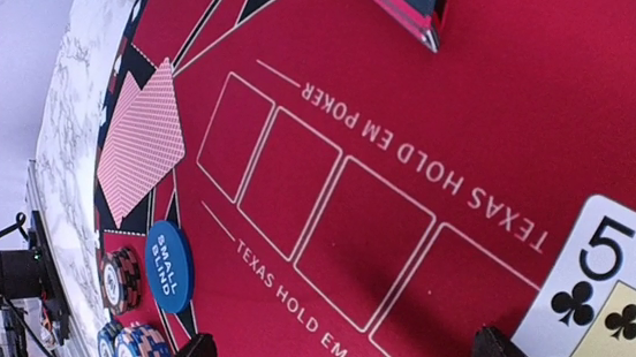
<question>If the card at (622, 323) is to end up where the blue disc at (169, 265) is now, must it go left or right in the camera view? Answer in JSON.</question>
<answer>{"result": "left"}</answer>
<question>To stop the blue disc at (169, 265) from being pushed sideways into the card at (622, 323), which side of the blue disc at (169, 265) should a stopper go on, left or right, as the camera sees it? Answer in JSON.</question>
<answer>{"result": "right"}</answer>
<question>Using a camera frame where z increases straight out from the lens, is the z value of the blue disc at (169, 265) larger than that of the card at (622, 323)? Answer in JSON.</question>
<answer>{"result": "yes"}</answer>
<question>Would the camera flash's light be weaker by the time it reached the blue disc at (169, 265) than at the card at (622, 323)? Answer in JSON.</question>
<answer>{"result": "yes"}</answer>
